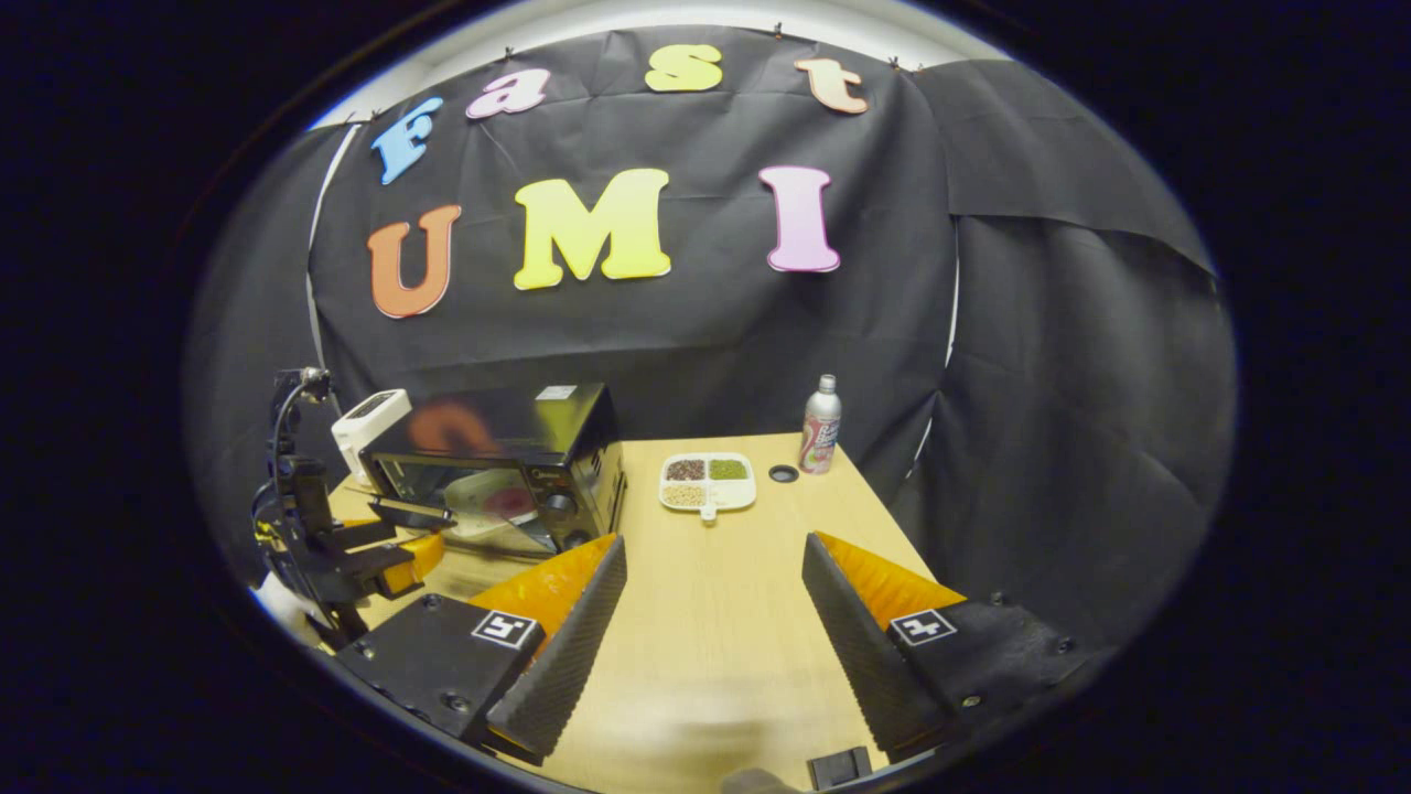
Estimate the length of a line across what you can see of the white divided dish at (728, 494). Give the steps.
True size ~ 15.9 cm
Edges: (659, 487), (755, 487)
Apparent size = 755 - 659 = 96 px
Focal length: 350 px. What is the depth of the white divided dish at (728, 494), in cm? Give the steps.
Depth = focal length * true size / apparent size = 350 * 15.9 / 96 = 58.0 cm
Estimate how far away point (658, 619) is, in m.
0.335
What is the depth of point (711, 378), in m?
0.766
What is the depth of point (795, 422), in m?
0.814
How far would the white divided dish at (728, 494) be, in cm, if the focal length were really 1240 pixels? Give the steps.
Depth = focal length * true size / apparent size = 1240 * 15.9 / 96 = 205.4 cm
